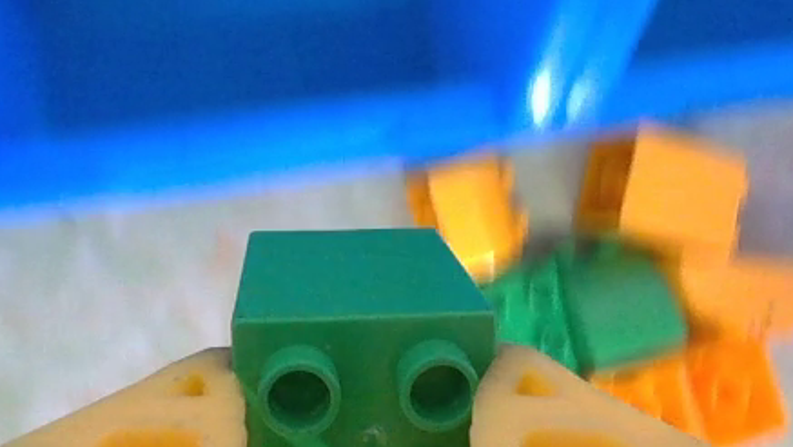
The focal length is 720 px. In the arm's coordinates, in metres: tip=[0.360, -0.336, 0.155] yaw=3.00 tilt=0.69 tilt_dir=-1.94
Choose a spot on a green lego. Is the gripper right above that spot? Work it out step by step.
Green lego: at (358, 373)
Spot straight below the gripper: (356, 349)
Gap right in the picture ≈ -0.002 m
Gap up in the picture ≈ 0.000 m
Picture right, in the arm's axes = (cos(yaw), sin(yaw)) = (cos(3.00), sin(3.00)) = (-0.990, 0.141)
Picture up, in the arm's axes = (-sin(yaw), cos(yaw)) = (-0.141, -0.990)
Move = gap right × picture right + gap up × picture up = -0.002 × (-0.990, 0.141) + 0.000 × (-0.141, -0.990) = (0.002, 0.000) m
New position = tip + move = (0.360, -0.336) + (0.002, 0.000) = (0.362, -0.336) m
Length of the move = √(0.002² + 0.000²) = 0.002 m
Lined up (within 0.02 m)? 0.002 < 0.02, so yes
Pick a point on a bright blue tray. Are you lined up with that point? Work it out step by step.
Bright blue tray: at (224, 155)
Spot straight below the gripper: (356, 349)
Gap right in the picture ≈ -0.018 m
Gap up in the picture ≈ 0.036 m
Picture right, in the arm's axes = (cos(yaw), sin(yaw)) = (cos(3.00), sin(3.00)) = (-0.990, 0.141)
Picture up, in the arm's axes = (-sin(yaw), cos(yaw)) = (-0.141, -0.990)
Move = gap right × picture right + gap up × picture up = -0.018 × (-0.990, 0.141) + 0.036 × (-0.141, -0.990) = (0.013, -0.038) m
New position = tip + move = (0.360, -0.336) + (0.013, -0.038) = (0.373, -0.374) m
Length of the move = √(0.013² + (-0.038)²) = 0.040 m
Lined up (within 0.02 m)? 0.040 ≥ 0.02, so no
